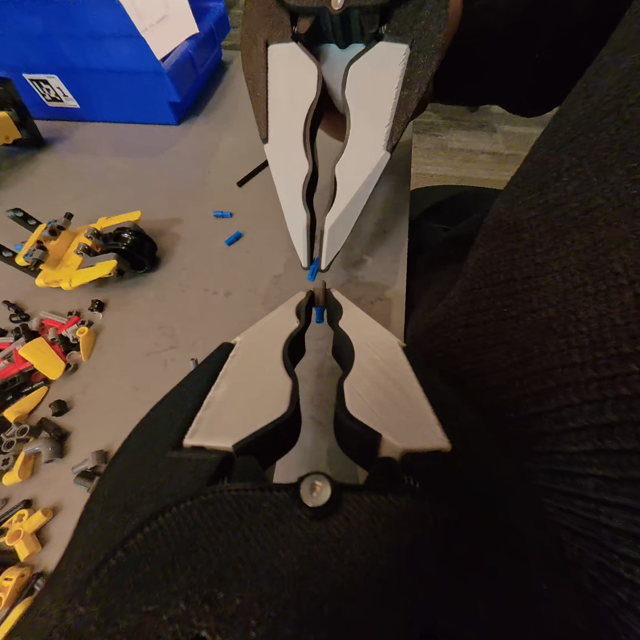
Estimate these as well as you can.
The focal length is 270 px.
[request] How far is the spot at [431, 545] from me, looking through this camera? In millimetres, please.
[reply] 45 mm
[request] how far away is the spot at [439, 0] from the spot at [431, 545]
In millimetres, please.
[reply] 180 mm
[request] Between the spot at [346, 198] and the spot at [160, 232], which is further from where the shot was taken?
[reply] the spot at [160, 232]
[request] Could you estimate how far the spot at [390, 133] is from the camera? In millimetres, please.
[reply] 123 mm
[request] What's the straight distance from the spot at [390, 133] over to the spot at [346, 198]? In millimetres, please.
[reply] 33 mm
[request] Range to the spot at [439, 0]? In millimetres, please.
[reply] 108 mm
